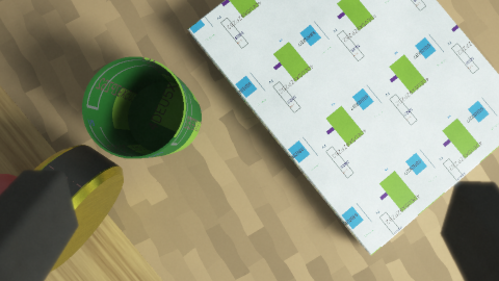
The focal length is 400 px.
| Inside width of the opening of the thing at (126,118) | 0.061 m |
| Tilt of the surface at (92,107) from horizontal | 90 deg |
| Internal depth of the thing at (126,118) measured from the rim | 0.071 m |
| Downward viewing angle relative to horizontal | 87 deg |
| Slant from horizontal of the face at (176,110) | 0 deg |
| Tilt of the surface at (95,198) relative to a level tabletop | 90 deg |
